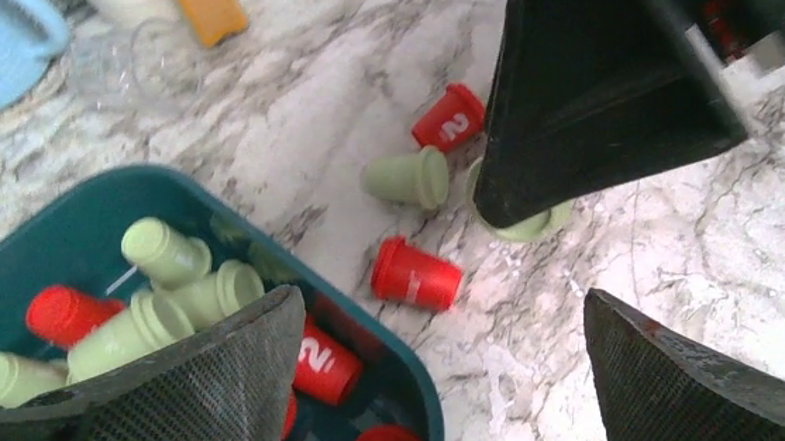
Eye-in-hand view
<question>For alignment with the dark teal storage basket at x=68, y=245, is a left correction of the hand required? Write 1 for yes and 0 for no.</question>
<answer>1</answer>
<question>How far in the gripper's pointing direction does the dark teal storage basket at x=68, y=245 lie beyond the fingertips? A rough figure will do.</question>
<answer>Roughly 99mm.</answer>
